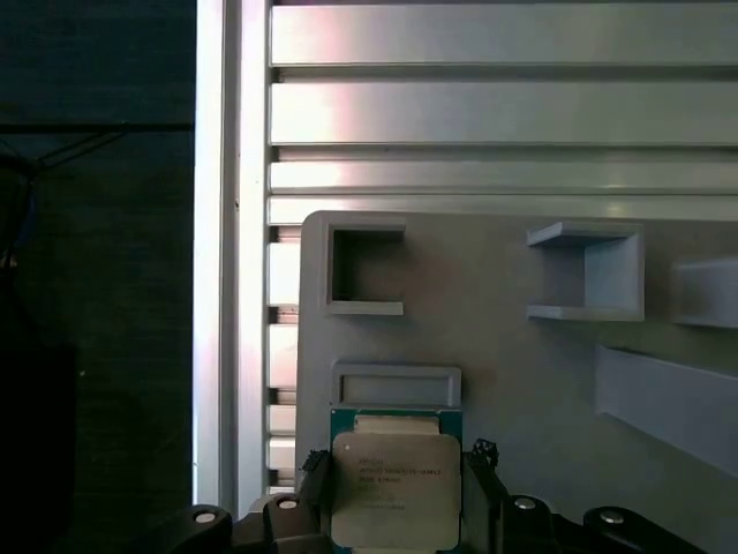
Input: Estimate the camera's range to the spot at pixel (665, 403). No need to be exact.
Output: 17 centimetres or so.
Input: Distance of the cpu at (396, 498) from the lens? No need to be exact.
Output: That's 15 centimetres.
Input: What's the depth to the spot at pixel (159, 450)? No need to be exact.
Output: Depth: 102 centimetres.
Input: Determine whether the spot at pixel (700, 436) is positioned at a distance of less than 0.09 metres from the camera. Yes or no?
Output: no
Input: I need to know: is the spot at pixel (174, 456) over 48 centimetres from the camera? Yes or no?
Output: yes
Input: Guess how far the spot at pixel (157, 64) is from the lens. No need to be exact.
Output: The spot at pixel (157, 64) sits about 105 centimetres away.
